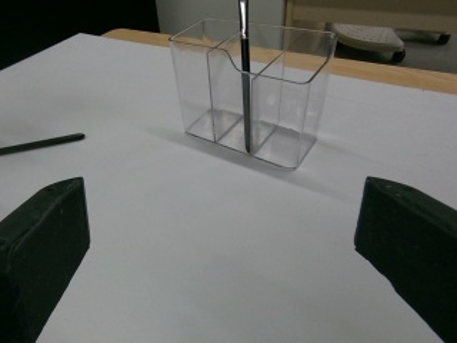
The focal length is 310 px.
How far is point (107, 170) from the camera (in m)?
0.307
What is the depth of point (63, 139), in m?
0.349
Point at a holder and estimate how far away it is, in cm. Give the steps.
Position in the image: (292, 52)
Edges: (231, 147), (256, 24)
Apparent span = √((256 - 231)² + (147 - 24)²) = 126 px
Real span ≈ 11.3 cm
Depth = focal length · real span / apparent span = 310 · 11.3 / 126 = 27.8 cm
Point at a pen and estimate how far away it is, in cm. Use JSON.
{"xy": [73, 137], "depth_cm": 34.9}
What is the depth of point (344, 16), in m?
1.276
